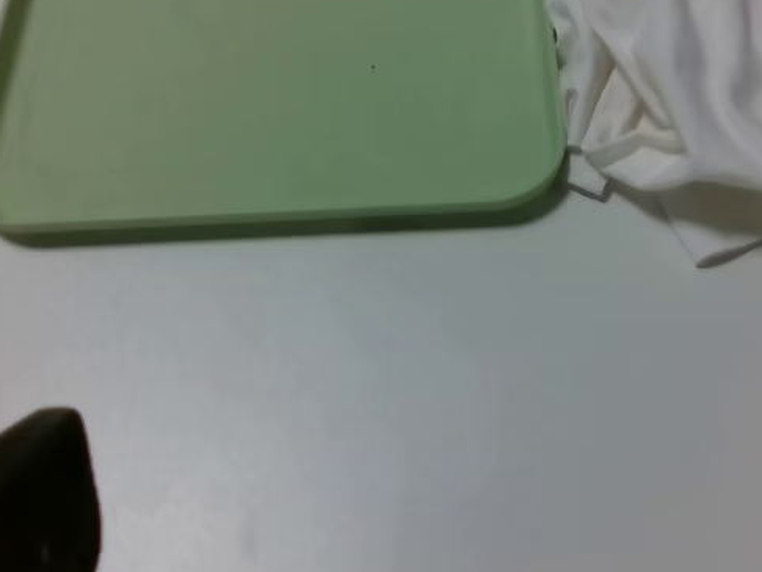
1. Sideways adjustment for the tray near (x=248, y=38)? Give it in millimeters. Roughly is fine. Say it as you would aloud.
left by ninety millimetres
